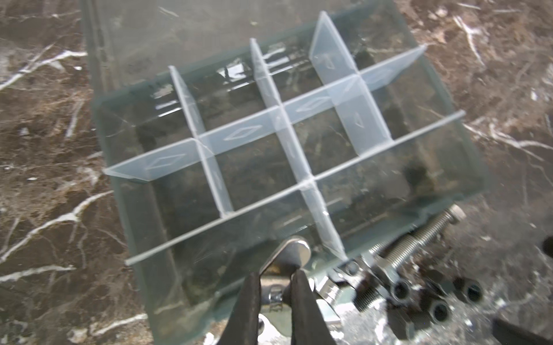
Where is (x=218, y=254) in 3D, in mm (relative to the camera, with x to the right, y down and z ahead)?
(-56, 76, 192)

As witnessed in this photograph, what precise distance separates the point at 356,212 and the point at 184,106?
0.621ft

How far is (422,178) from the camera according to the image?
215 mm

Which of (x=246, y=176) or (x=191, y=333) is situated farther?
(x=246, y=176)

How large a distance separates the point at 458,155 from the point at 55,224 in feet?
1.307

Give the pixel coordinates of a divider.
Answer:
(317,209)

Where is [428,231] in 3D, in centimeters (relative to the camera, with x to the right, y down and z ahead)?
(15.2, 5.5, 19.3)

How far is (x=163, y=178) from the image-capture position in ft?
0.664

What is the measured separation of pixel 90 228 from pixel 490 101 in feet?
1.531

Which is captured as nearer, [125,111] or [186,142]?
[186,142]

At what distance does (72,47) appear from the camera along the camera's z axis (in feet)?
0.735

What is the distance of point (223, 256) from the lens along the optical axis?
192 mm

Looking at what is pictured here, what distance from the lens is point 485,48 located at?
247 millimetres

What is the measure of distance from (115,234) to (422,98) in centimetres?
33.5

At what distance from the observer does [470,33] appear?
9.82 inches

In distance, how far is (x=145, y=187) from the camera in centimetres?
19.1

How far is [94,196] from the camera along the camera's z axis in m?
0.199

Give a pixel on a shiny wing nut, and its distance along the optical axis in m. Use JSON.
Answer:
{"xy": [291, 249], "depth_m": 0.095}
